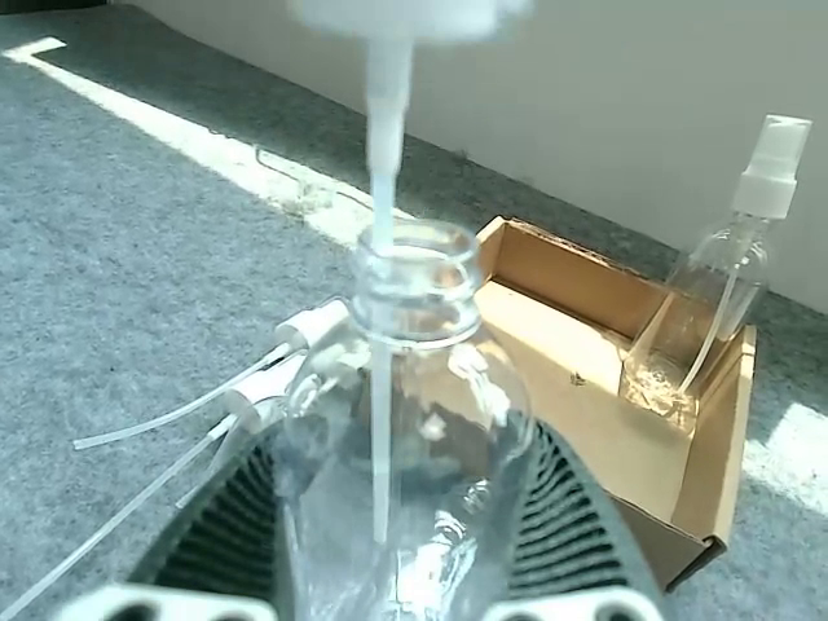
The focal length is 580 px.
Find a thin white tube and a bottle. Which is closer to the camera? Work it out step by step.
Thin white tube: pixel (220, 430), depth ≈ 23.8 cm
Bottle: pixel (717, 281), depth ≈ 27.6 cm
Comparison: 23.8 < 27.6
Answer: thin white tube
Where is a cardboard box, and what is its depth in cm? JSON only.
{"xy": [564, 309], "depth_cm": 35.7}
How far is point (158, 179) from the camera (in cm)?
39.4
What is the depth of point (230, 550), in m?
0.088
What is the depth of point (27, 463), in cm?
22.3
